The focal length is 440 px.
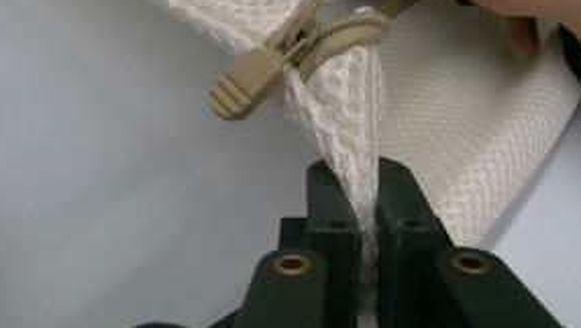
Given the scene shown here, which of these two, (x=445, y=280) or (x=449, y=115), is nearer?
(x=445, y=280)

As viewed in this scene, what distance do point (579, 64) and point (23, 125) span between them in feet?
0.730

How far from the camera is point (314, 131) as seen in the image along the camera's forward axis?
94mm

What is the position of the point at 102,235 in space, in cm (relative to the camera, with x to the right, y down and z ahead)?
(-6.0, 2.3, 14.4)

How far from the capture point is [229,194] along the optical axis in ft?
0.505

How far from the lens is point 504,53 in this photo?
18.8cm

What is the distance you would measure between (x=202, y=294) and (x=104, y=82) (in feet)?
0.323

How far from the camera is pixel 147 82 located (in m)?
0.182

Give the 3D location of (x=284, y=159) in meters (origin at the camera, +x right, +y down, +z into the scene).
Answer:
(-0.002, -0.001, 0.164)

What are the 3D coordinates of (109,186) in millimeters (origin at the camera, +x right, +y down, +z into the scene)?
(-62, 8, 154)

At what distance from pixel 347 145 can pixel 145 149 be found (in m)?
0.095

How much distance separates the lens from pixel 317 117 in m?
0.093

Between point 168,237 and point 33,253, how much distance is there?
0.134 feet

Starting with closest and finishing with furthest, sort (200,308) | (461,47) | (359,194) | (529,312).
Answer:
(529,312) < (359,194) < (200,308) < (461,47)

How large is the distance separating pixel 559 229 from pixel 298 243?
0.122 m

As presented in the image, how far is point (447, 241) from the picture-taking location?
3.06 inches

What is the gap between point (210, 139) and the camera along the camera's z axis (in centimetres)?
16.7

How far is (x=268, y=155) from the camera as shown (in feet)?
0.539

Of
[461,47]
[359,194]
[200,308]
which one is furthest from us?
[461,47]

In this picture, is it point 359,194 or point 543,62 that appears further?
point 543,62

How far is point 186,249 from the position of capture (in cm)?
14.2

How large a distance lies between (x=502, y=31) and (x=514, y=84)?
0.122 feet

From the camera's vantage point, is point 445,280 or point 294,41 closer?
point 445,280
